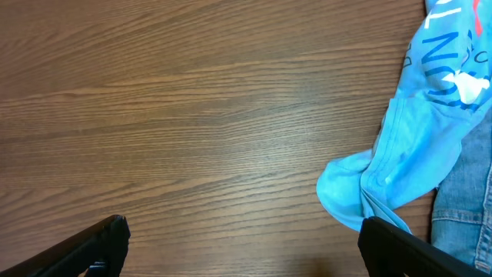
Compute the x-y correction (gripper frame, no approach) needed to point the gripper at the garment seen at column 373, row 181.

14.8cm to the right / 9.3cm down

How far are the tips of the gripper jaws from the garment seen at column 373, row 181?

around 24.2cm

